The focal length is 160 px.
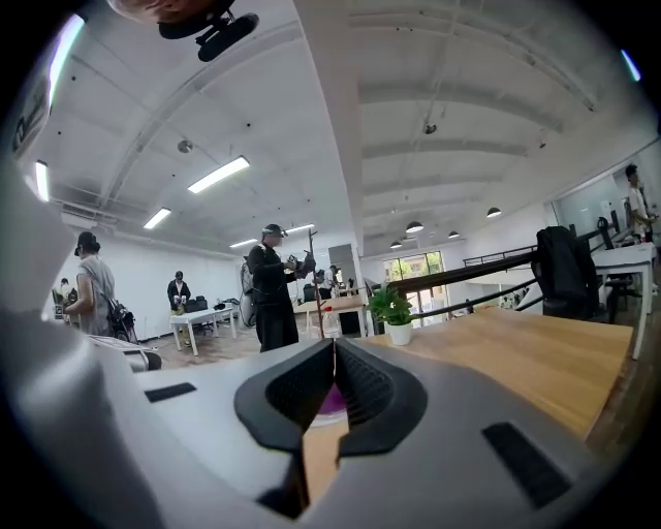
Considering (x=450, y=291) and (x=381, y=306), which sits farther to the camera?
(x=450, y=291)

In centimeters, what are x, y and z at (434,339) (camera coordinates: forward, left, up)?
(57.4, -43.6, -33.1)

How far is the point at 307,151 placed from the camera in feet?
9.54

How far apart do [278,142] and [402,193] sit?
3831mm

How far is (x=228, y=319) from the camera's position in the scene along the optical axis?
452.7 centimetres

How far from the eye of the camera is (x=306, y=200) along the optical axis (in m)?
4.73

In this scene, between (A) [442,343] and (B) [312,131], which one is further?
(B) [312,131]

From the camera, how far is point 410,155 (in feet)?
10.24

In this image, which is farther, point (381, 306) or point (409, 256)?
point (409, 256)

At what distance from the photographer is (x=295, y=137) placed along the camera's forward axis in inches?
98.89

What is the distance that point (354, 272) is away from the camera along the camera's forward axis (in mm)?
5718

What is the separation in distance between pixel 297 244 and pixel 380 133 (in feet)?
14.87

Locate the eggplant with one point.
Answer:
[328, 402]

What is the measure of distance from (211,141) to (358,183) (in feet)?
9.49

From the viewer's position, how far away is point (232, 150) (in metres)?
2.39

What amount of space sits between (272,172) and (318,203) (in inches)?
75.25

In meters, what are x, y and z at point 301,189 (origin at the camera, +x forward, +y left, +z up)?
(4.170, 0.945, 2.117)

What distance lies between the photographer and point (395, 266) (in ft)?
20.46
